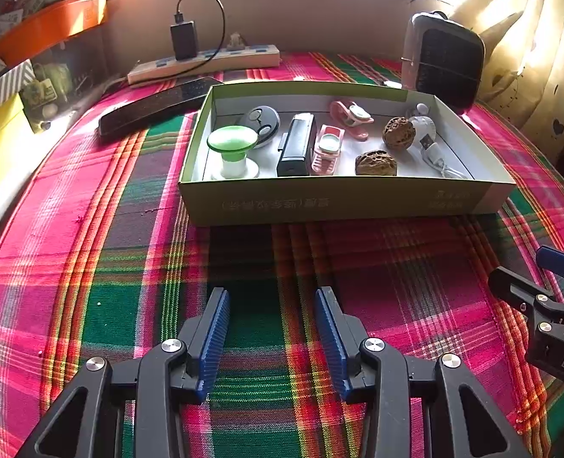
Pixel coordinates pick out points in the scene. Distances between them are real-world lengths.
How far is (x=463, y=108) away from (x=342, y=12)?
34.3 cm

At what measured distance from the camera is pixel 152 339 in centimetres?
11.1

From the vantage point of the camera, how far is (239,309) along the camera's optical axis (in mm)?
125

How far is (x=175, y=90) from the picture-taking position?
280 millimetres

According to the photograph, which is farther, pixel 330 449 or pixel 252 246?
pixel 252 246

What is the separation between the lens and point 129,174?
19.0cm

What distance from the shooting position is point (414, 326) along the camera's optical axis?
0.12 metres

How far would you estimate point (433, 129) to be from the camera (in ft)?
0.67

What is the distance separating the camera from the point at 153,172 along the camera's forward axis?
0.19 meters

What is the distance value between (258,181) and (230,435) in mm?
120

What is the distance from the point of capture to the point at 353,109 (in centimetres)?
21.2

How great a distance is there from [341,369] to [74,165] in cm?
28.5

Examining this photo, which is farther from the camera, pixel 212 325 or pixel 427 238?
pixel 427 238

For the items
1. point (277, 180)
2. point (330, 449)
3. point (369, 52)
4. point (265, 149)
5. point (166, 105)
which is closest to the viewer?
point (330, 449)

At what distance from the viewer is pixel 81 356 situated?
0.324 feet

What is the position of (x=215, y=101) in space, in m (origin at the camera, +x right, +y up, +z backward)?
(-0.063, 0.123, -0.226)

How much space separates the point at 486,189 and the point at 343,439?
0.589 ft

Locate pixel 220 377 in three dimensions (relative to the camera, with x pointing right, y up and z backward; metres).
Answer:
(-0.027, -0.067, -0.102)

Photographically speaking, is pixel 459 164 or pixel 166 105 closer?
pixel 459 164

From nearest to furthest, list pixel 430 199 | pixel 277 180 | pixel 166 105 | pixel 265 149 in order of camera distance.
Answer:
pixel 277 180 → pixel 430 199 → pixel 265 149 → pixel 166 105

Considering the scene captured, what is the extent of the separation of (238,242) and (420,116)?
0.22m

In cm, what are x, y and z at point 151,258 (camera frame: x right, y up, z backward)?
(-7.6, -1.7, -14.1)

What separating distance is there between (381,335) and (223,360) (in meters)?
0.08
